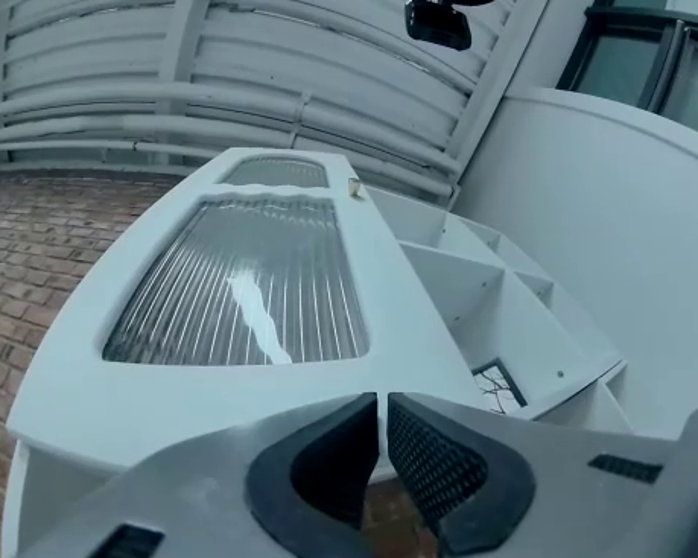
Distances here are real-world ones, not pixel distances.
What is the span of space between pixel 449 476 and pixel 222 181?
1.308ft

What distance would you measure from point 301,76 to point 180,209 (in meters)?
1.433

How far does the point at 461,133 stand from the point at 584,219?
1067 millimetres

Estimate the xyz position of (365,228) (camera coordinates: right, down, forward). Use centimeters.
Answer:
(1.7, -5.2, 23.2)

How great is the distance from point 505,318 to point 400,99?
5.052 feet

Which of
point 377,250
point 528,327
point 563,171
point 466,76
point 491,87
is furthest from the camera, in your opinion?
point 466,76

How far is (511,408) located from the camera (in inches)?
14.90

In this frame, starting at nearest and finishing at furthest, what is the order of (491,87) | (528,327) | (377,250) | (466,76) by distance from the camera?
(377,250), (528,327), (491,87), (466,76)

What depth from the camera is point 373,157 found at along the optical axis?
1.178m

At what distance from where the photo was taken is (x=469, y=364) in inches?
21.52

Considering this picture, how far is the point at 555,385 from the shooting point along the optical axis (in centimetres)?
32.3

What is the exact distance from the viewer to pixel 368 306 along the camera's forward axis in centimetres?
15.4

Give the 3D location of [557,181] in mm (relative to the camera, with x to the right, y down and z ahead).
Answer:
(1018, -498, 824)

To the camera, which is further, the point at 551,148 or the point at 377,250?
the point at 551,148

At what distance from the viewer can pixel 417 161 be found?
1237mm

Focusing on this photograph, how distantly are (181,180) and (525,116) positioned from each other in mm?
1967

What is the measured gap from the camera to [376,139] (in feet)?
3.568

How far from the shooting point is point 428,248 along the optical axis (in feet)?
1.373

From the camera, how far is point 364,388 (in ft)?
0.391

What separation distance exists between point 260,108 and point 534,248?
4.923 ft

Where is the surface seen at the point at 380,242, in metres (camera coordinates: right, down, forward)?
(0.030, -0.035, 0.218)

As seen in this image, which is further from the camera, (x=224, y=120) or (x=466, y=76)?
(x=466, y=76)
